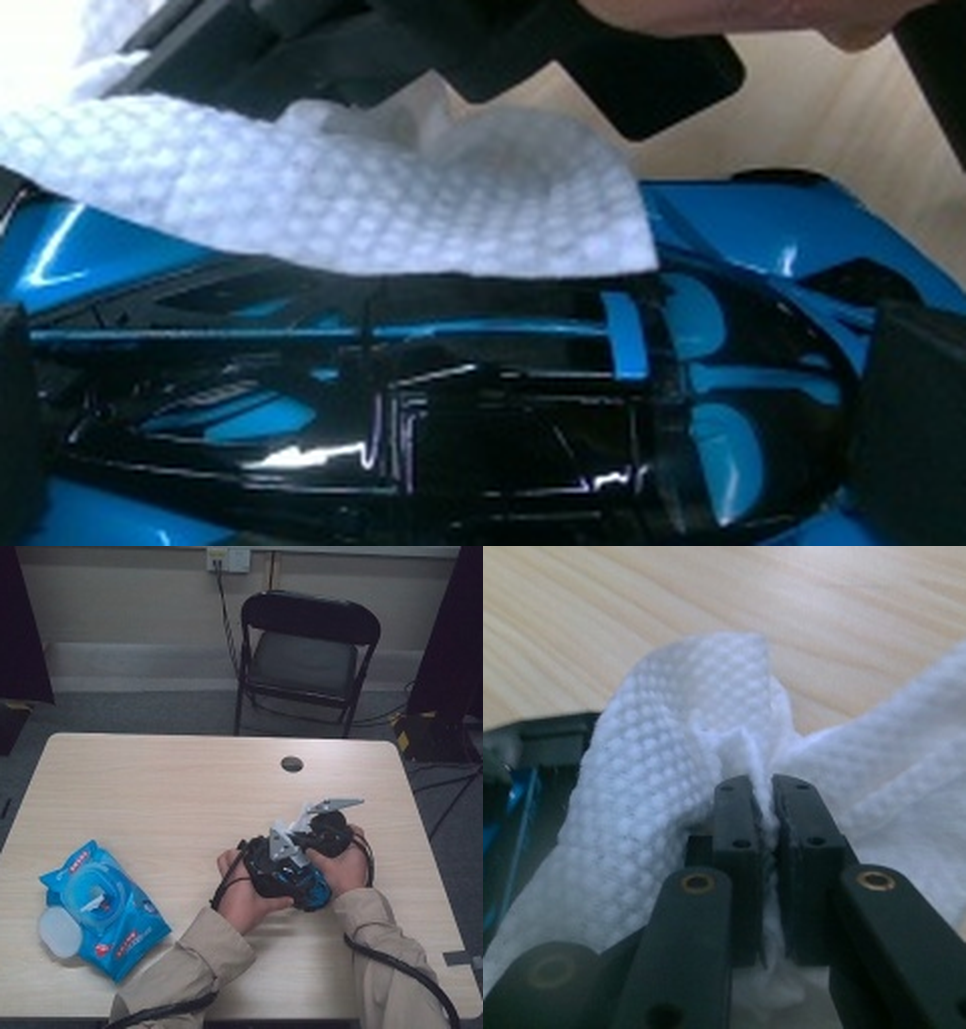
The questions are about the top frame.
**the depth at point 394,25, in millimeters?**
About 88mm.

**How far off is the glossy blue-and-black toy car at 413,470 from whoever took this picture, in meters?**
Roughly 0.090m.

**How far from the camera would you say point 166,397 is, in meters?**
It's about 0.085m away.

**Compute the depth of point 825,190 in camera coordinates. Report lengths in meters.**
Point 825,190 sits about 0.115m away.

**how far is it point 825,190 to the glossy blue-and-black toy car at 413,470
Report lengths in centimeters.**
roughly 6.5cm

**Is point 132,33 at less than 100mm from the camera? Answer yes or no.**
No

